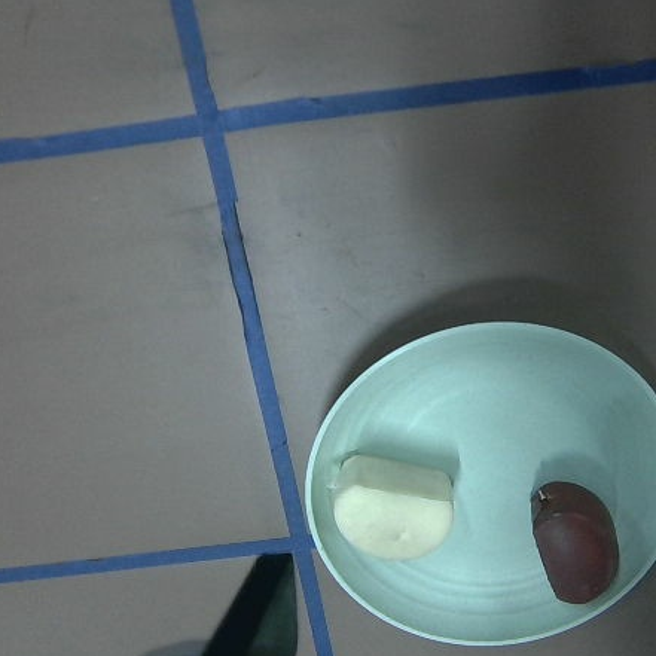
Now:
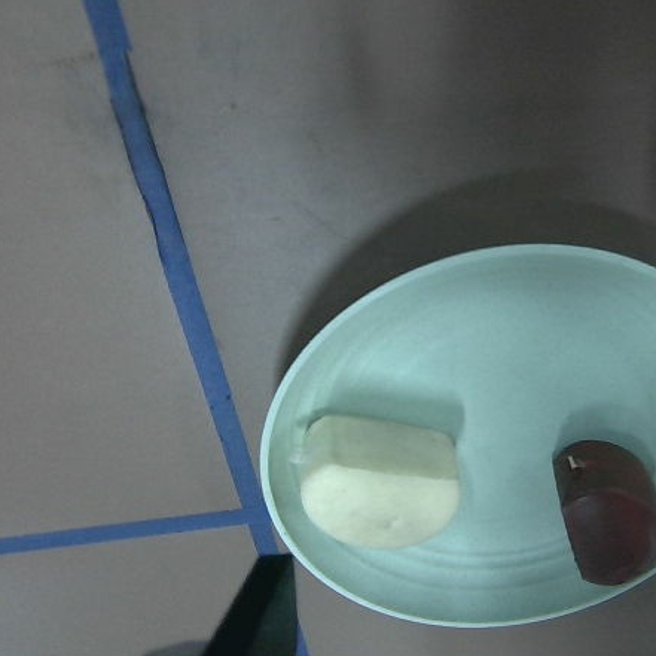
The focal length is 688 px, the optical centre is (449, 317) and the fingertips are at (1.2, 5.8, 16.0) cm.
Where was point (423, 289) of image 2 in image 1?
[424, 356]
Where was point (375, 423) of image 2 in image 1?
[391, 461]
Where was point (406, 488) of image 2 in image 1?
[412, 506]
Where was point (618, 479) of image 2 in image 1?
[578, 508]
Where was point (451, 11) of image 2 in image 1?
[439, 171]
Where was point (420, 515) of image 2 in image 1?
[422, 529]
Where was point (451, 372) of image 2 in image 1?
[448, 424]
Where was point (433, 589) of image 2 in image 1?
[440, 612]
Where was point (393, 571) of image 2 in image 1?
[407, 595]
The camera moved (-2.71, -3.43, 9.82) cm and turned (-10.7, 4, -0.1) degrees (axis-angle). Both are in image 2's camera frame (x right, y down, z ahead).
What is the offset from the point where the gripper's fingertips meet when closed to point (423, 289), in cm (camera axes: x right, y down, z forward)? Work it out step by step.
In image 1: (424, 356)
Lens distortion: small
With the camera's turn undone = (424, 356) rotated by (10.7, -4, 0.1) degrees = (375, 227)
Disparity in y = 227 - 289 = -62 px
Pixels from centre = 227 - 317 = -90 px
Depth = (focal length * move down - pixels from centre * move ahead) / disparity = (688 * (-3.43) - (-90) * 9.82) / (-62) = (-2359.84 - (-883.8)) / (-62) = -1476.04 / (-62) = 23.8 cm
Right of the camera = (x - centre x) * depth / focal length = (423 - 449) * 23.8 / 688 = -0.9 cm
Down from the camera = (y - centre y) * depth / focal length = (289 - 317) * 23.8 / 688 = -1.0 cm
Offset = (right, down, depth) - fingertips = (-0.9, -1.0, 23.8) - (1.2, 5.8, 16.0) = (-2.1, -6.8, 7.8) cm
Between the fingers? no
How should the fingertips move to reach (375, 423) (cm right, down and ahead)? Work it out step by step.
In image 1: (391, 461)
Lens distortion: small
With the camera's turn undone = (391, 461) rotated by (10.7, -4, 0.1) degrees = (344, 331)
Disparity in y = 331 - 423 = -92 px
Pixels from centre = 331 - 317 = 14 px
Depth = (focal length * move down - pixels from centre * move ahead) / disparity = (688 * (-3.43) - 14 * 9.82) / (-92) = (-2359.84 - 137.48) / (-92) = -2497.32 / (-92) = 27.1 cm
Right of the camera = (x - centre x) * depth / focal length = (375 - 449) * 27.1 / 688 = -2.9 cm
Down from the camera = (y - centre y) * depth / focal length = (423 - 317) * 27.1 / 688 = 4.2 cm
Offset = (right, down, depth) - fingertips = (-2.9, 4.2, 27.1) - (1.2, 5.8, 16.0) = (-4.1, -1.6, 11.1) cm
Between the fingers? no
